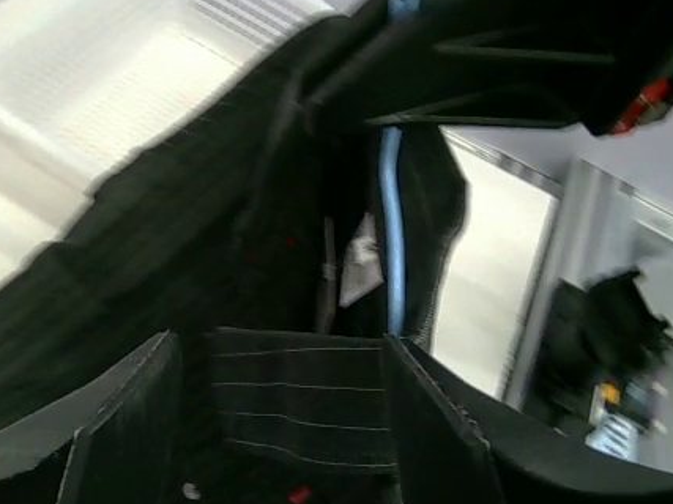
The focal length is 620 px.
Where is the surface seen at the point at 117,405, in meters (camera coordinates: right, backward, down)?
(-0.034, -0.093, 0.024)

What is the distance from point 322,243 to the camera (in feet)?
0.78

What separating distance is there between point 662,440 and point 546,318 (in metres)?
0.17

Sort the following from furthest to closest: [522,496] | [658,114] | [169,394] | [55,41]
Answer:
[55,41] > [658,114] > [169,394] > [522,496]

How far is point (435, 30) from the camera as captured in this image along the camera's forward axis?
152mm

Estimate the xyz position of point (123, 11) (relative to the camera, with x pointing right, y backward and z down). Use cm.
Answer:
(-23.6, -66.7, -26.6)

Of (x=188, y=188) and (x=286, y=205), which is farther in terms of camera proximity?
(x=188, y=188)

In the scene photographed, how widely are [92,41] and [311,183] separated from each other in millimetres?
524

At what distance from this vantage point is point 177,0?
732 millimetres

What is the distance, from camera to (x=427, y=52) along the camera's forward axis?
156 millimetres

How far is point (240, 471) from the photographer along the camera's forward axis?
0.41 metres

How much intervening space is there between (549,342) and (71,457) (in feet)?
2.04

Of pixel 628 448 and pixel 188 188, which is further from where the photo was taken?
pixel 628 448

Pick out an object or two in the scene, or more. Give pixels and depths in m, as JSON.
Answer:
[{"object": "container", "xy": [193, 11], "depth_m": 0.745}]

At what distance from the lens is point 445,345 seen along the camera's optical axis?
0.63m

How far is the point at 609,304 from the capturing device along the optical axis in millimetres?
543

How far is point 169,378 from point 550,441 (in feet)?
0.27

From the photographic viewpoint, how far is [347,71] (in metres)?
0.16
